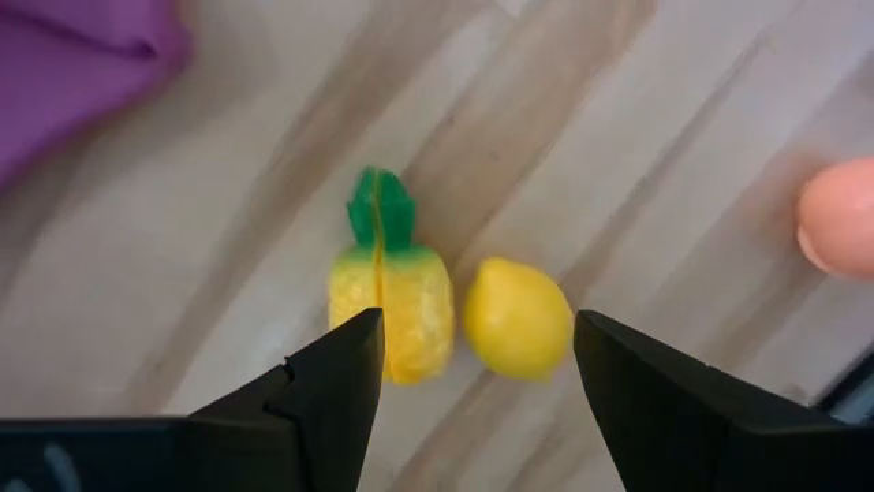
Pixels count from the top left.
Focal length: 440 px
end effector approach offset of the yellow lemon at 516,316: 0.083 meters.
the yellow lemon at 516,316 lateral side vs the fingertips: Right.
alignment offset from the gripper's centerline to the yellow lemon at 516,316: 0.024 meters to the right; 0.041 meters down.
